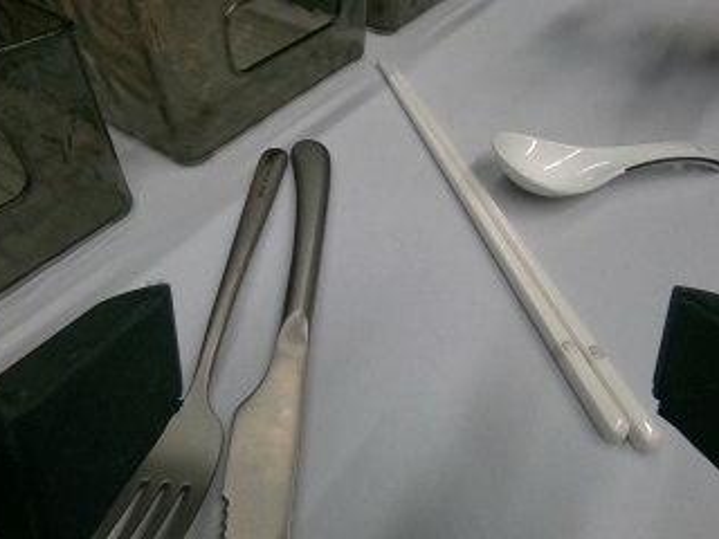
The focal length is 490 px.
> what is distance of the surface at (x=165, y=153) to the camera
approximately 234mm
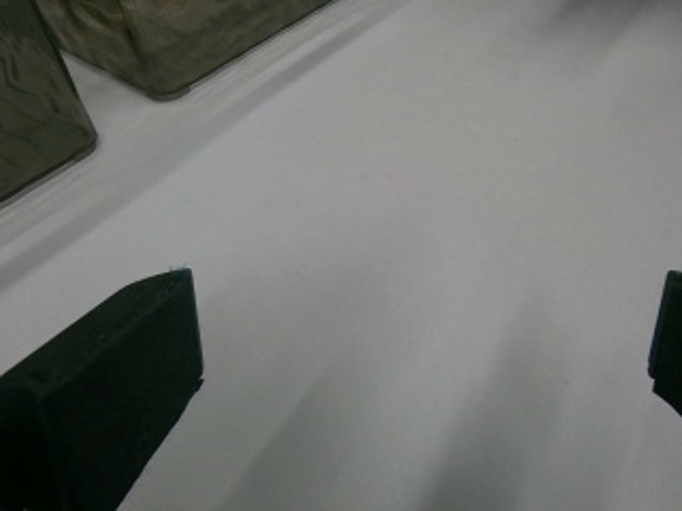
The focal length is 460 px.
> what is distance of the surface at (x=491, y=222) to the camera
approximately 170mm
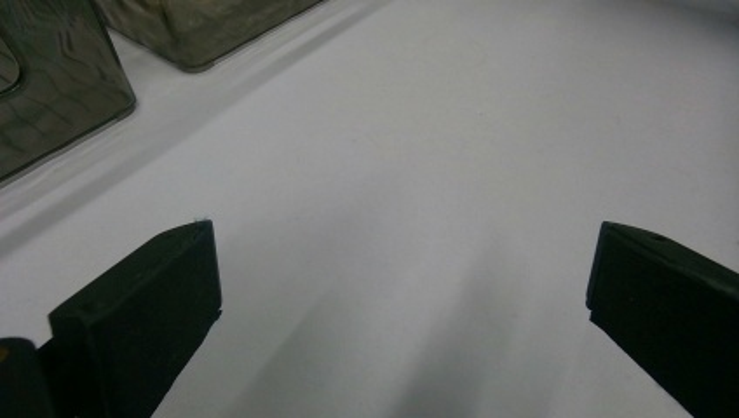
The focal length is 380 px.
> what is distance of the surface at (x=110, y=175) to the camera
approximately 154mm
